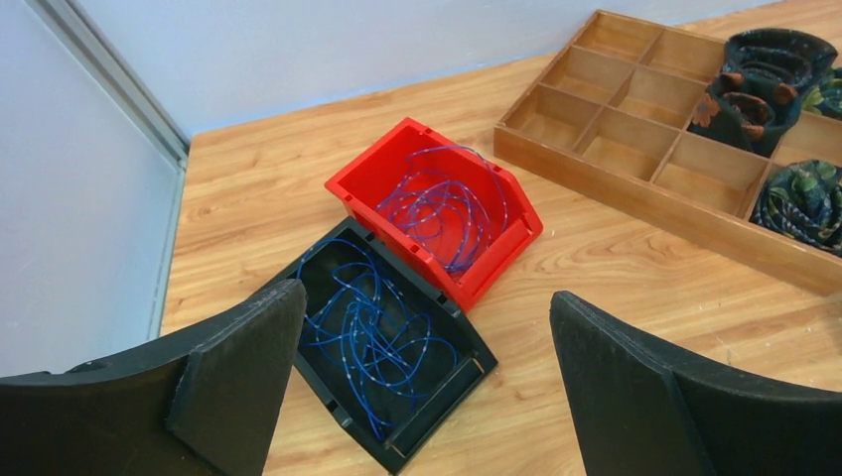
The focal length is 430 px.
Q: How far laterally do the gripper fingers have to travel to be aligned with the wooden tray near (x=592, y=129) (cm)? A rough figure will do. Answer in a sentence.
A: The sideways correction needed to align the end effector with the wooden tray is 18cm to the right.
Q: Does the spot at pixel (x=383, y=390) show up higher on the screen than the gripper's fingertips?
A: No.
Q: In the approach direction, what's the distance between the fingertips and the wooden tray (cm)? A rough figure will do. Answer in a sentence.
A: Ignoring sideways offset, the wooden tray is ahead of the fingertips along the tool axis by 33cm.
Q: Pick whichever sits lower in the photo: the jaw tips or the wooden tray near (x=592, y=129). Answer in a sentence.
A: In the photo, the jaw tips appear lower than the wooden tray near (x=592, y=129).
